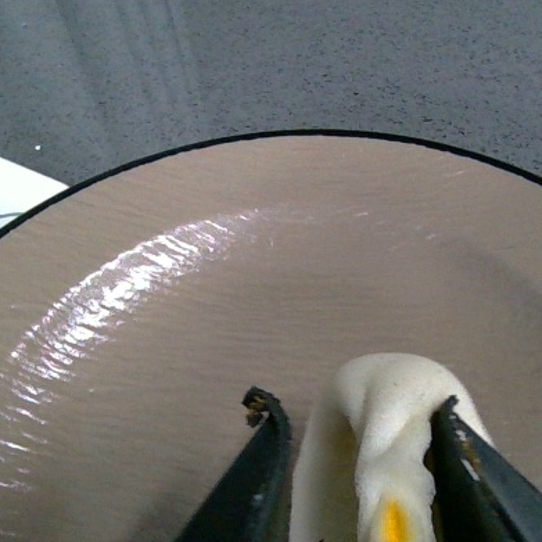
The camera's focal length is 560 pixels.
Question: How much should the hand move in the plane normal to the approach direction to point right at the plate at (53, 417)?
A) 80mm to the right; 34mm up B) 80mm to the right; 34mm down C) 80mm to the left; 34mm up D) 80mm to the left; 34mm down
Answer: D

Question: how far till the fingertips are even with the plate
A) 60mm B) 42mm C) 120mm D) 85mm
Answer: B

